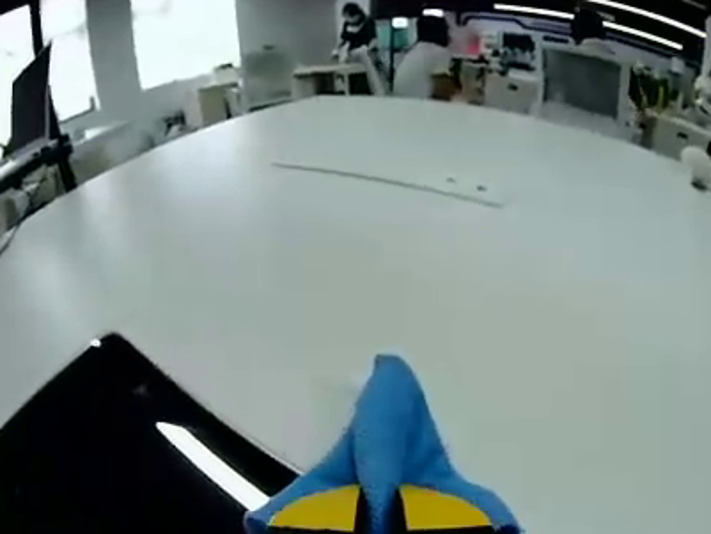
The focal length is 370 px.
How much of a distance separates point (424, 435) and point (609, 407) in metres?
0.104

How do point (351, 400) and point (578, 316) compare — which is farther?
point (578, 316)

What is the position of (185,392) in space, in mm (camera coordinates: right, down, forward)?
(-84, 59, 162)

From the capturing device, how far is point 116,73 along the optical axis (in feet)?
12.004

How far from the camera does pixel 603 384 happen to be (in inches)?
6.14

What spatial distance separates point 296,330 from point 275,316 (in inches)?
0.76

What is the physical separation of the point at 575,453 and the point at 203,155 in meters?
0.636

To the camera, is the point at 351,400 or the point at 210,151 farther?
the point at 210,151

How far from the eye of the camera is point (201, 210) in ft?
1.204

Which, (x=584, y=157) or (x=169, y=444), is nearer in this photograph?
(x=169, y=444)

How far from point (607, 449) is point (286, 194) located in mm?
349

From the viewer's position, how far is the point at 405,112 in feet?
2.475

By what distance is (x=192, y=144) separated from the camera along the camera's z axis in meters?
0.688

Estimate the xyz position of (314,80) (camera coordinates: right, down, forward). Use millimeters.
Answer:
(-441, -2060, 3758)

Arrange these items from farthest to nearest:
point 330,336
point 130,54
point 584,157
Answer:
point 130,54 → point 584,157 → point 330,336

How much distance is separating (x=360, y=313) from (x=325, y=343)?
1.19 inches

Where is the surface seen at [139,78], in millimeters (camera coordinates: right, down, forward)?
(-2793, -2584, 3907)

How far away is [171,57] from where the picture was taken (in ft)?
13.467

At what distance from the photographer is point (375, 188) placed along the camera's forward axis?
372 millimetres

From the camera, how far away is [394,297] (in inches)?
8.83

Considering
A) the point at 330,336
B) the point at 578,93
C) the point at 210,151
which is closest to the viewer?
the point at 330,336

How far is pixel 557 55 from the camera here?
1.323 metres

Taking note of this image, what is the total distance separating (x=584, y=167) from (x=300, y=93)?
11.380 ft
